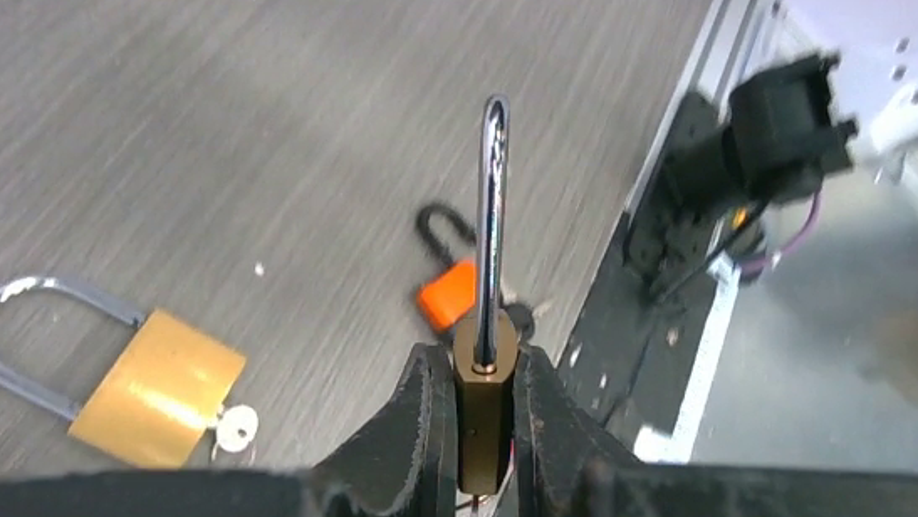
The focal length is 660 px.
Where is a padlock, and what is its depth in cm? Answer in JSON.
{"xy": [148, 415], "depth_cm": 29.7}
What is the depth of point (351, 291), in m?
0.38
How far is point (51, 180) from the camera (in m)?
0.32
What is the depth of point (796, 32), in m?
0.71
